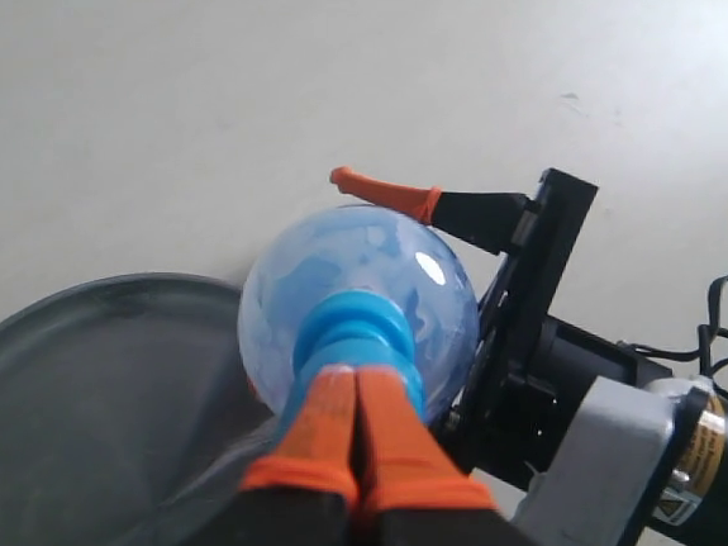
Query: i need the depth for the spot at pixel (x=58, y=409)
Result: Approximately 34.1 centimetres.
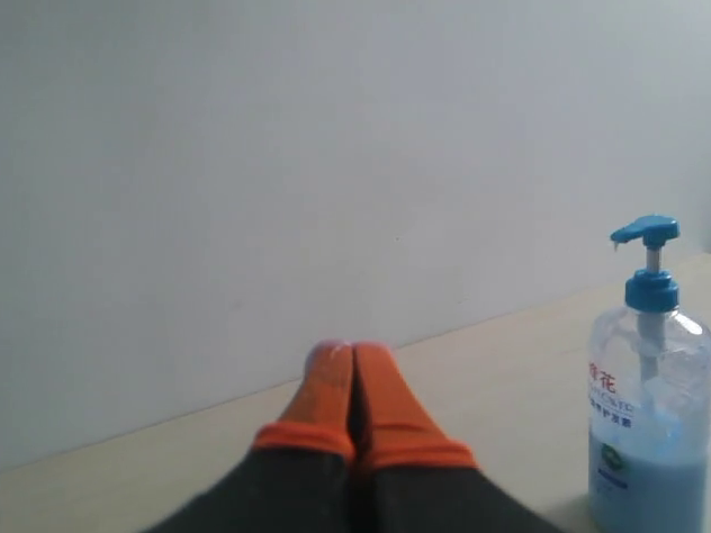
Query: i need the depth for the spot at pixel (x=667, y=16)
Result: Approximately 85.3 centimetres.
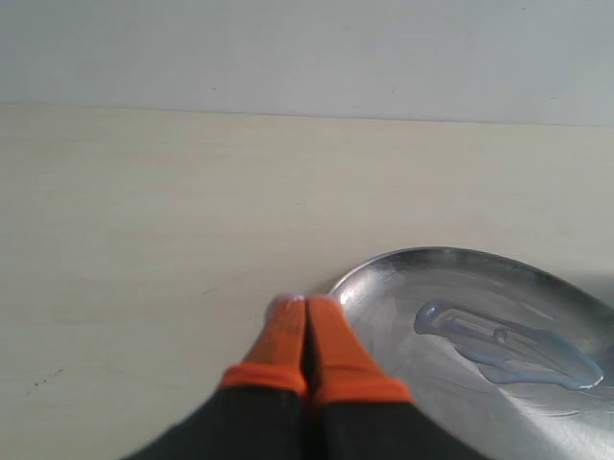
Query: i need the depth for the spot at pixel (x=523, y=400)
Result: Approximately 31.8 centimetres.
